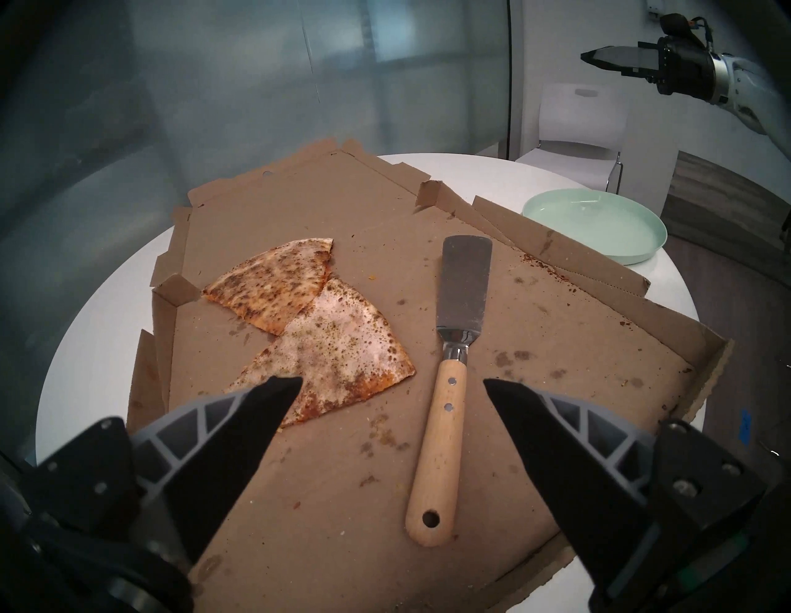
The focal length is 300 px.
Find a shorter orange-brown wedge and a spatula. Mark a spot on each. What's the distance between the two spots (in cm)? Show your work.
Shorter orange-brown wedge: pixel (274, 290), depth ≈ 34.9 cm
Spatula: pixel (465, 282), depth ≈ 31.2 cm
Difference in the image plane ≈ 21.5 cm
Depth difference = 34.9 - 31.2 = 3.7 cm
Straight-line distance = √(difference in the image plane² + depth difference²) = √(21.5² + 3.7²) = 21.8 cm
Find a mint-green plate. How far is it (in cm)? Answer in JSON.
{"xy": [642, 250], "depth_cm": 32.8}
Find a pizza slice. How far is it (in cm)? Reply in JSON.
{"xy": [341, 352], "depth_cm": 25.7}
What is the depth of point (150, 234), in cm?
67.3
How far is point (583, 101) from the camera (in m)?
1.340
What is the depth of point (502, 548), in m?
0.151
